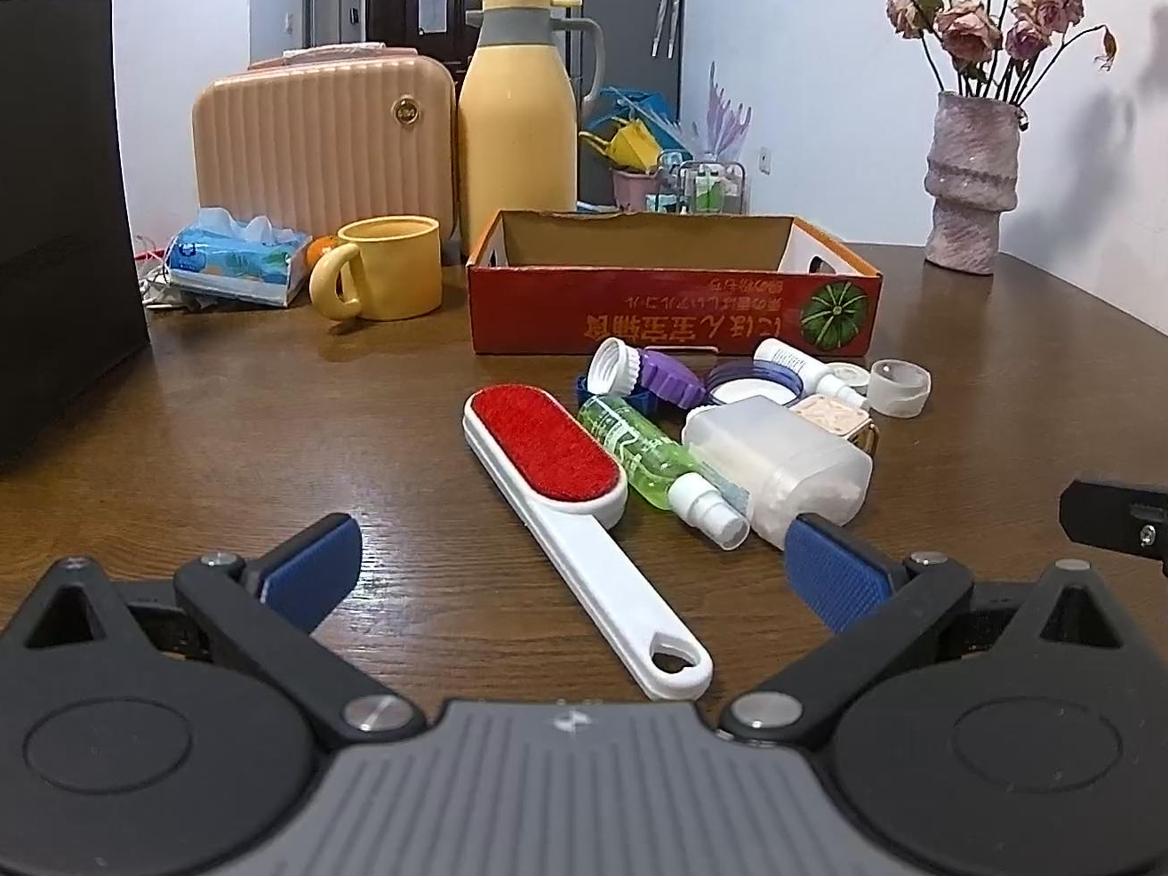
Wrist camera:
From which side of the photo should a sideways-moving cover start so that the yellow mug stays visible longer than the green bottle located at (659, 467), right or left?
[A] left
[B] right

[B] right

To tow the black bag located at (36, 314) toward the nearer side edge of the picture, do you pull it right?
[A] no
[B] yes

[A] no

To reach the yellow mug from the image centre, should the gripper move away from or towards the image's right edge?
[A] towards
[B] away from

[B] away from

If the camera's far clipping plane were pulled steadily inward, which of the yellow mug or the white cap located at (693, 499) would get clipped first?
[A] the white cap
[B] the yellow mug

[B] the yellow mug

